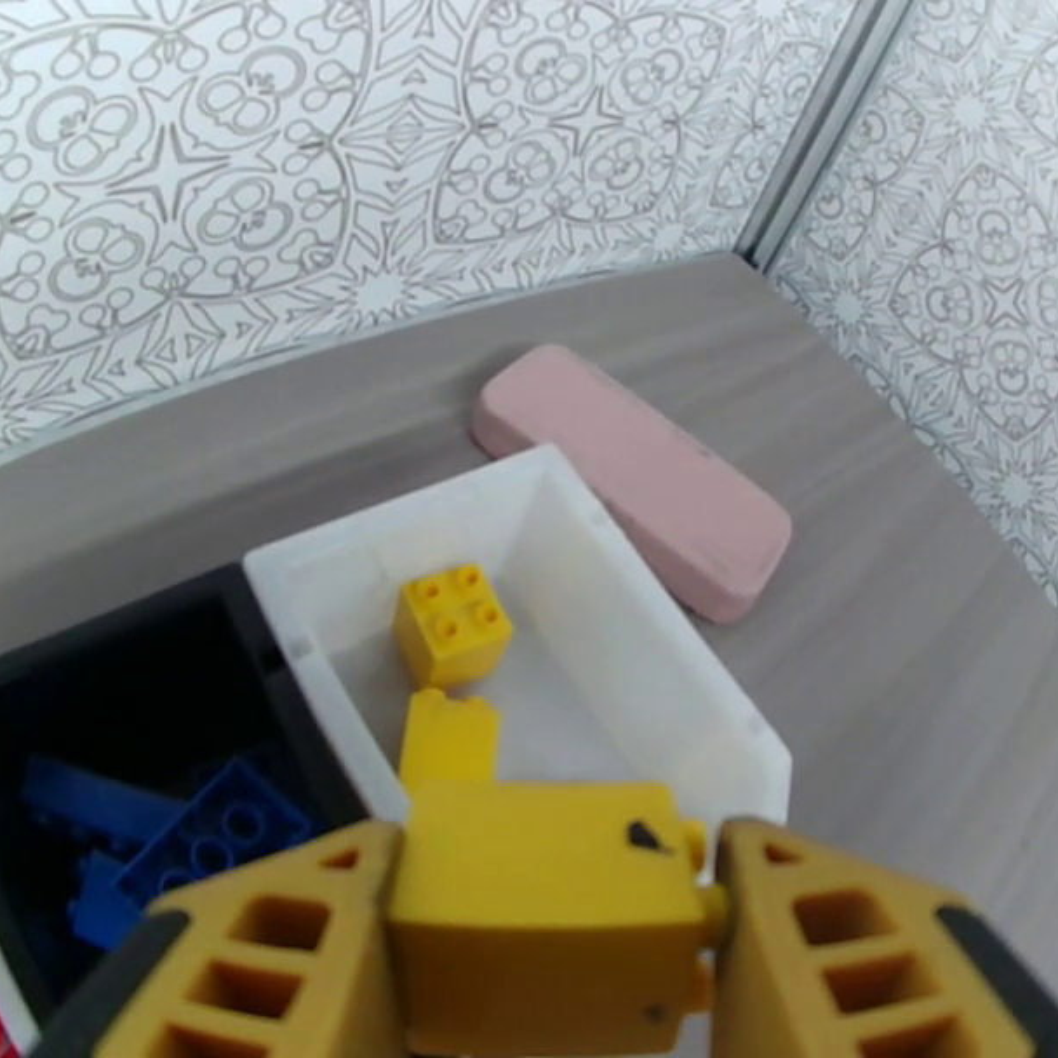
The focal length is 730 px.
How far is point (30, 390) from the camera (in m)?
0.29
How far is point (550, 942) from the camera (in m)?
0.07
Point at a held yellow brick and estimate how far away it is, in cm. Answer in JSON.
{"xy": [529, 949], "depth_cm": 6.9}
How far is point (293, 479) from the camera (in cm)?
32.1
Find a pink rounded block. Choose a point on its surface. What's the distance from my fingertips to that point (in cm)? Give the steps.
Where the fingertips would meet: at (564, 861), depth: about 9.0 cm
Pink rounded block: at (636, 477), depth: about 33.8 cm
Forward = object depth - fingertip depth = 33.8 - 9.0 = 24.8 cm
Right of the fingertips: about 3.9 cm
Down from the fingertips: about -6.2 cm
Total distance = sqrt(forward^2 + right^2 + down^2) = sqrt(24.8^2 + 3.9^2 + (-6.2)^2) = 25.9 cm
